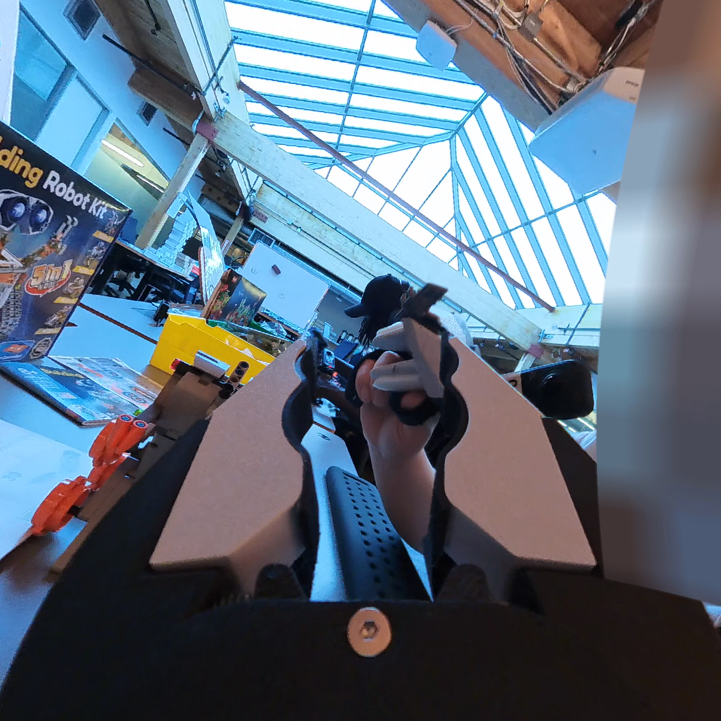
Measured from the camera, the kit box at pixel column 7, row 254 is 35.8 centimetres away.
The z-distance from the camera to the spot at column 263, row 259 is 419.9 centimetres.
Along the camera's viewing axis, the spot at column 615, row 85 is 174.6 centimetres out.
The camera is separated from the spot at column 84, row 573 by 6.3 centimetres.
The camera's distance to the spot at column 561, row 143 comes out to 217.8 centimetres.
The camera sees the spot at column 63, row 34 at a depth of 487.1 centimetres.
